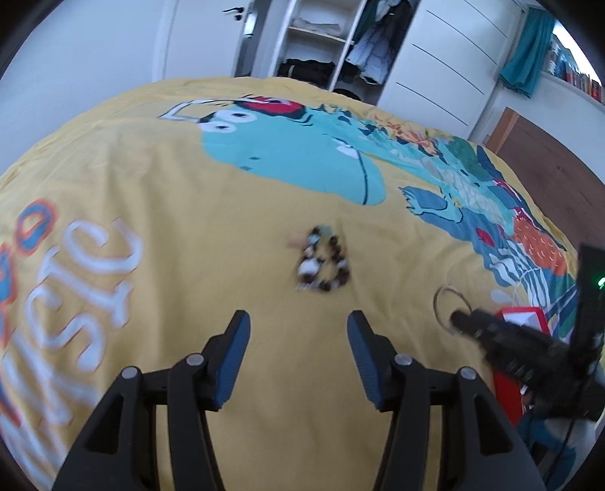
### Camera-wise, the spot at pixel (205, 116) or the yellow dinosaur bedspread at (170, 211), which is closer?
That would be the yellow dinosaur bedspread at (170, 211).

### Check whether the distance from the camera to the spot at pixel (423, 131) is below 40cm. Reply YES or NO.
NO

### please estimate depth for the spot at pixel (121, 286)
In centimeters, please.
Its depth is about 14.8cm.

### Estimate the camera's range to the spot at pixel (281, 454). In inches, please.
Roughly 4.3in.

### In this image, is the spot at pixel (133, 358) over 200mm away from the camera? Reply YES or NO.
NO

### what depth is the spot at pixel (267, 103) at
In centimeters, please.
Looks like 50.8cm.

